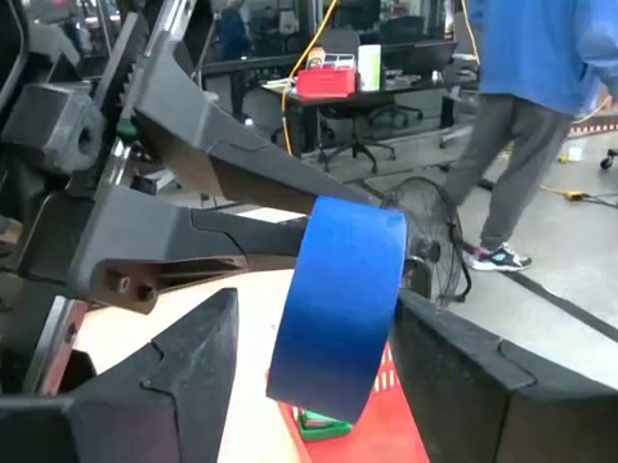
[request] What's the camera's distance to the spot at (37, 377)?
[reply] about 102 mm
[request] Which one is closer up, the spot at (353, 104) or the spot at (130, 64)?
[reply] the spot at (130, 64)
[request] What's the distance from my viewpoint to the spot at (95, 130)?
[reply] about 121 mm
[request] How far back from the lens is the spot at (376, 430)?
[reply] about 319 mm
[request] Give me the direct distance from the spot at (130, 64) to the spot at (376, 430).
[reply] about 296 mm
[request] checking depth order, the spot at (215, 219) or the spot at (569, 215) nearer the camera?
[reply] the spot at (215, 219)
